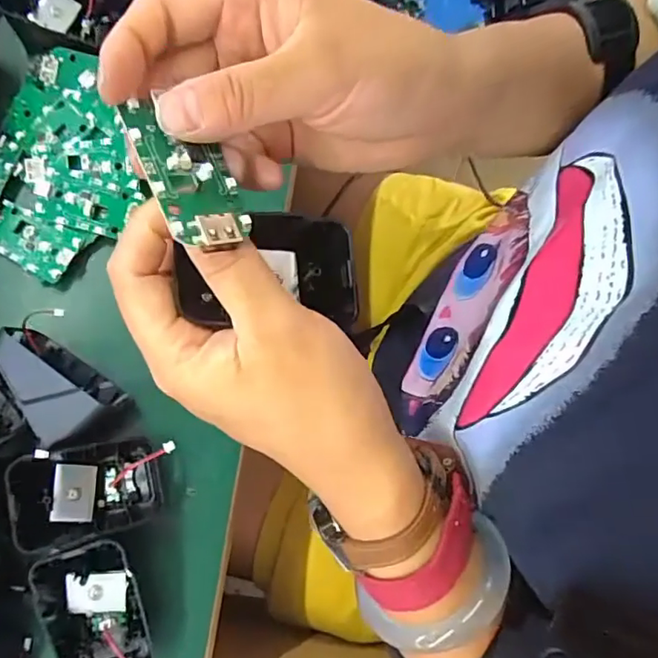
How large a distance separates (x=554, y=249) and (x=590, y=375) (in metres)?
0.06

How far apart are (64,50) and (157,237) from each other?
20.5 cm

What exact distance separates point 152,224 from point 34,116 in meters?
0.20

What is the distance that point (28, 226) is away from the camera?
11.42 inches

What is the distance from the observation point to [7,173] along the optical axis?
29.2 cm

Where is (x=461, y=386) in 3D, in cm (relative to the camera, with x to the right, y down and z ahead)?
(5.6, 2.5, 24.1)

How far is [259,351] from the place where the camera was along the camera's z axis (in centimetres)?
16.9

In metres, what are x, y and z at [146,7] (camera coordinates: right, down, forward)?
(-0.061, -0.107, 0.175)

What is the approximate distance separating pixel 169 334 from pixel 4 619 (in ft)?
0.62

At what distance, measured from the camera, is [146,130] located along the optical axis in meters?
0.18

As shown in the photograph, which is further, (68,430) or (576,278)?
(68,430)

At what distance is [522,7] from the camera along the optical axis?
29.2 cm

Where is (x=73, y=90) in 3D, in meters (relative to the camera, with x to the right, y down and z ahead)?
(-0.149, -0.139, 0.301)

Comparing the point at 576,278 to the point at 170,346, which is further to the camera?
the point at 576,278

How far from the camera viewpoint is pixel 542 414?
0.630 ft

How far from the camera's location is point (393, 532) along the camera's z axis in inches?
7.48

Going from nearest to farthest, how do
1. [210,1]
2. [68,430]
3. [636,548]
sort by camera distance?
[636,548] < [210,1] < [68,430]

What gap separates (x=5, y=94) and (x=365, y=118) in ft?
0.88

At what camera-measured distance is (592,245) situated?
209 mm

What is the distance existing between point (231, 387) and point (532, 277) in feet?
0.44

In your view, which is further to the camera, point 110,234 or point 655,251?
point 110,234

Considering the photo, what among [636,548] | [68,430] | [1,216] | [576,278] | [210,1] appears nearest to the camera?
[636,548]

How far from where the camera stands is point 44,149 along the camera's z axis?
295 millimetres
